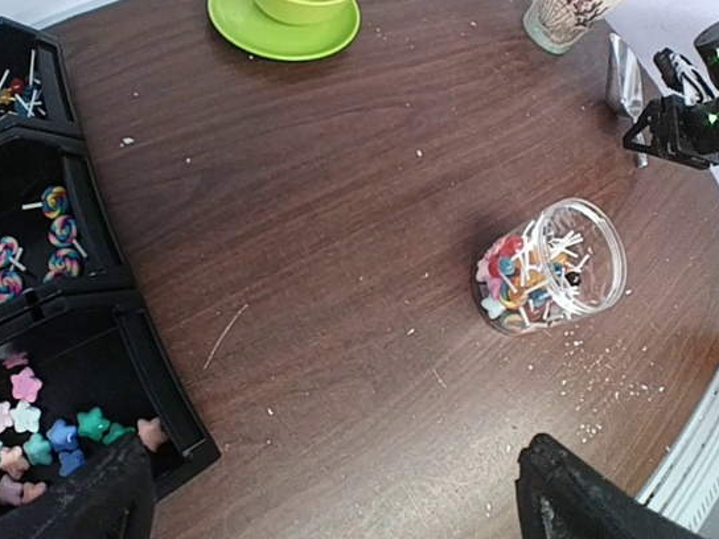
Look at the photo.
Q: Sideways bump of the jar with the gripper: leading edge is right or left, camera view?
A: right
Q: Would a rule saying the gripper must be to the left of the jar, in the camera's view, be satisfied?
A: yes
